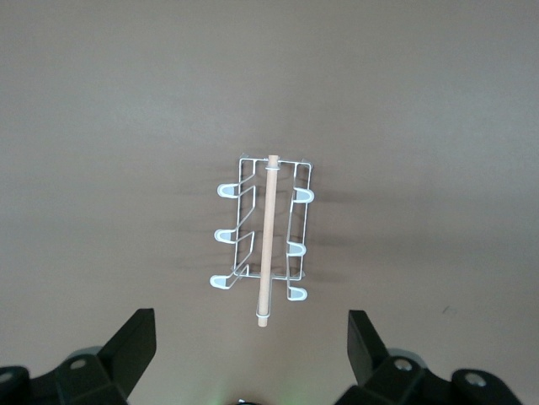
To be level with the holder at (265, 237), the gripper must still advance 0.292m.
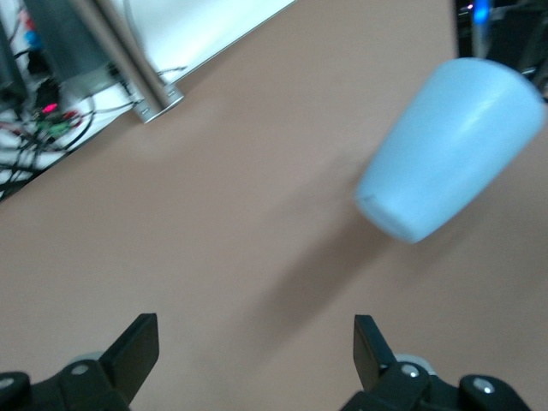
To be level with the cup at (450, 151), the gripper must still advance 0.034m.
